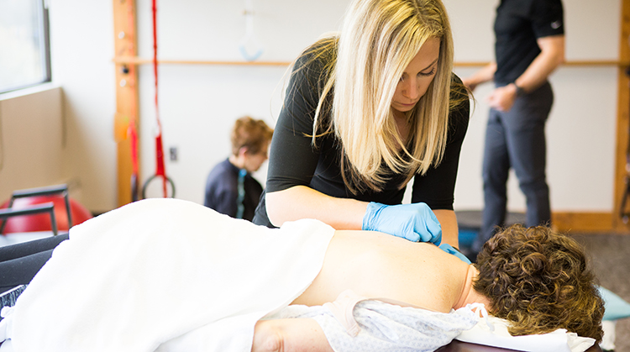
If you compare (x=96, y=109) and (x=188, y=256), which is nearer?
(x=188, y=256)

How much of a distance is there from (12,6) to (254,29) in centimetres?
137

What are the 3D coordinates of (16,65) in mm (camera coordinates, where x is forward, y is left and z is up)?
(2830, 1668, 614)

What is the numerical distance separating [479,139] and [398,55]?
2.58 meters

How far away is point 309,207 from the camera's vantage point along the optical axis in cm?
119

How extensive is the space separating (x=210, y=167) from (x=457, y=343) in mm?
2659

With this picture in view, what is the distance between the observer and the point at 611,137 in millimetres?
3418

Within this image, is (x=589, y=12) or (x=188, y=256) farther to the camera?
(x=589, y=12)

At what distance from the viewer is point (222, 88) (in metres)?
3.40

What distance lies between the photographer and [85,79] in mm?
3338

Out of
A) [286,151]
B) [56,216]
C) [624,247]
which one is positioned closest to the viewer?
[286,151]

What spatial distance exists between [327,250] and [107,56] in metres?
2.83

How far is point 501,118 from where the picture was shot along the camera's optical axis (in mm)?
2500

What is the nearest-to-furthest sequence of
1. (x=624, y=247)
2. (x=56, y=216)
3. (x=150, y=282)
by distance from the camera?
(x=150, y=282)
(x=56, y=216)
(x=624, y=247)

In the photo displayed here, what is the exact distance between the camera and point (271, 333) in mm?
890

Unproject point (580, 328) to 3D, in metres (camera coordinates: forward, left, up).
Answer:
(1.05, -0.55, -0.32)

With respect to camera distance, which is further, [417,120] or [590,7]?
[590,7]

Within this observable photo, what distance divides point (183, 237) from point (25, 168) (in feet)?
7.01

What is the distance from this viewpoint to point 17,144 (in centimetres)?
262

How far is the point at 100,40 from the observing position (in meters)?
3.31

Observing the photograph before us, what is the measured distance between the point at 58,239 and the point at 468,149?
110 inches

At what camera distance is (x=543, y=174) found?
7.96ft

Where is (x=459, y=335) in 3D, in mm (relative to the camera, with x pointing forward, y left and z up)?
(1031, -295, -325)
